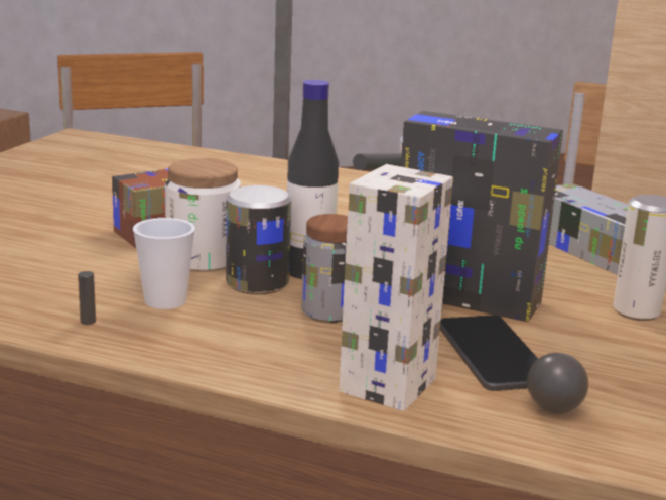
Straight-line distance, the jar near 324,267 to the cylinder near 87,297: 9.8 inches.
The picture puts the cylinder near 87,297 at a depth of 41.0 inches.
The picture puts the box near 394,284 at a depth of 34.4 inches.
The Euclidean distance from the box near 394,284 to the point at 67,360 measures 13.5 inches.
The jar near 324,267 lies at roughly 41.5 inches from the camera.
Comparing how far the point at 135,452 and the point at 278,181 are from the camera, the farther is the point at 135,452.
